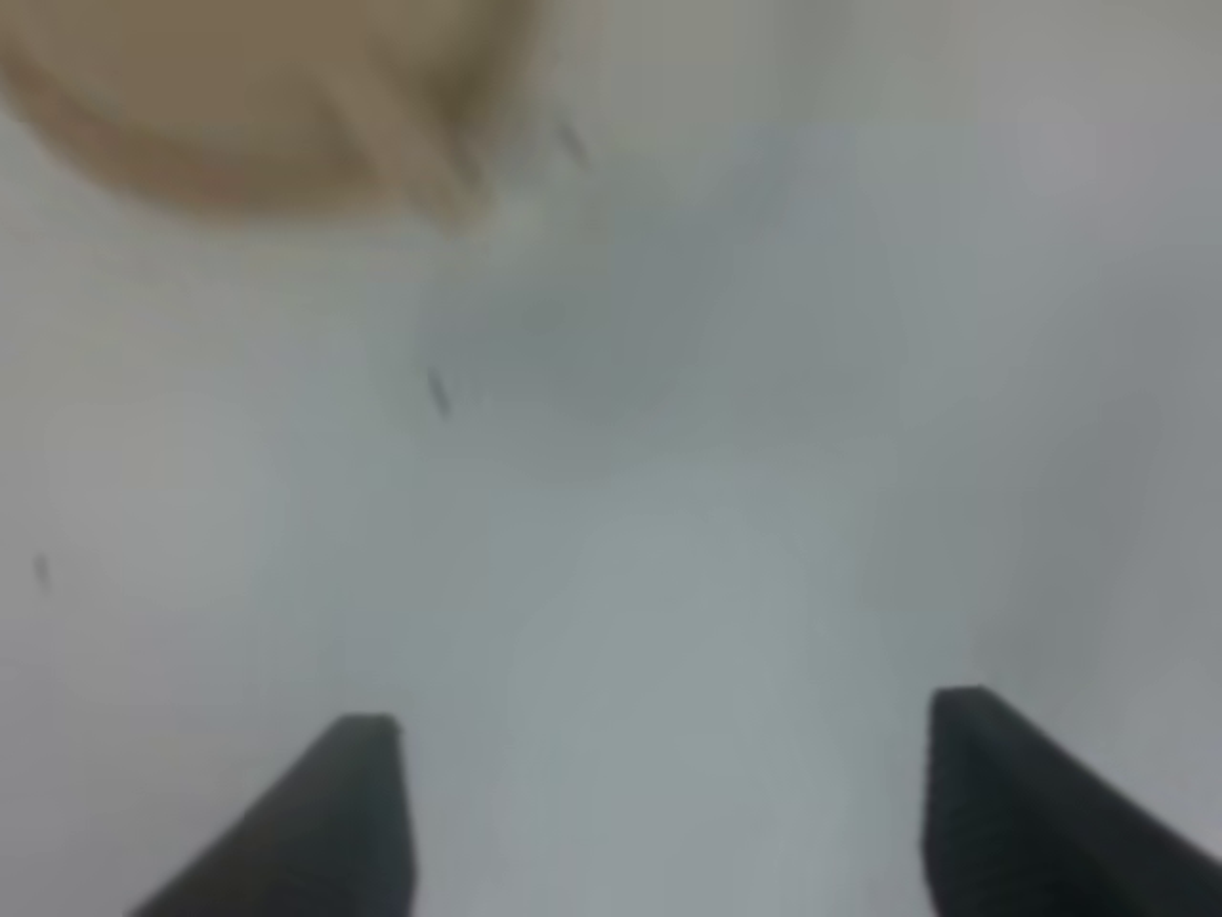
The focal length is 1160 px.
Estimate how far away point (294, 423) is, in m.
0.240
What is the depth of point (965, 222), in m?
0.251
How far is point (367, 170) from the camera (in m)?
0.233
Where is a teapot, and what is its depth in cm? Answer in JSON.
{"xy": [268, 94], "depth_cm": 22.8}
